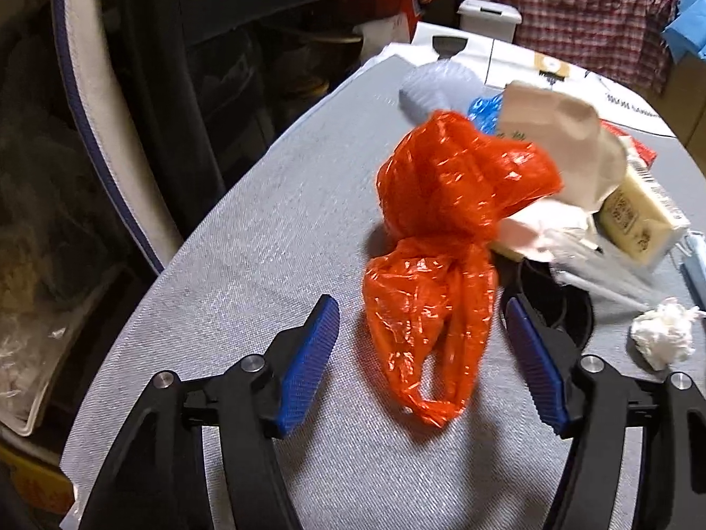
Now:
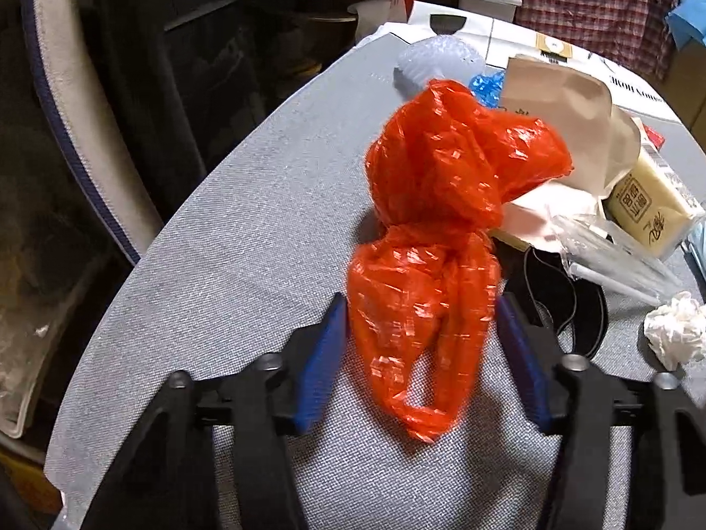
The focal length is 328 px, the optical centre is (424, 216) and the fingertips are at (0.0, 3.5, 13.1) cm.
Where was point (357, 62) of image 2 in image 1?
[363, 83]
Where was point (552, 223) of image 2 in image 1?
[544, 236]
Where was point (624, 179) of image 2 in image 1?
[613, 194]
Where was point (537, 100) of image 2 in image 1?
[532, 123]
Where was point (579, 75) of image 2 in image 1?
[570, 100]
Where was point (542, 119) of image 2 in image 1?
[535, 143]
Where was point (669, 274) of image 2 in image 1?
[655, 282]
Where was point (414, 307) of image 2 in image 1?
[423, 309]
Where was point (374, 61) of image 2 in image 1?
[379, 83]
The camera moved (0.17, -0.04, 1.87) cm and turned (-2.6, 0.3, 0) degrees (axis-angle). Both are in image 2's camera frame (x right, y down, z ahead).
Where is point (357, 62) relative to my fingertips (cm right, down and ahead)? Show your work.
Same point in image 1: (363, 83)
Lens distortion: too large to triangulate
Depth by eye ≈ 30.0 cm
Right of the camera ≈ -6.8 cm
Down from the camera ≈ -15.6 cm
Offset = (right, down, depth) - fingertips = (-6.8, -15.6, 30.0) - (0.0, 3.5, 13.1) = (-6.8, -19.1, 16.9) cm
Would closing now pinch that exact spot? no
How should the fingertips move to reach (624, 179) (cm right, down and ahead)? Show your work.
Same point in image 1: (613, 194)
Lens distortion: too large to triangulate
Depth by eye ≈ 19.2 cm
Right of the camera ≈ 13.6 cm
Down from the camera ≈ -2.5 cm
Offset = (right, down, depth) - fingertips = (13.6, -2.5, 19.2) - (0.0, 3.5, 13.1) = (13.6, -6.0, 6.1) cm
Would closing now pinch that exact spot? no
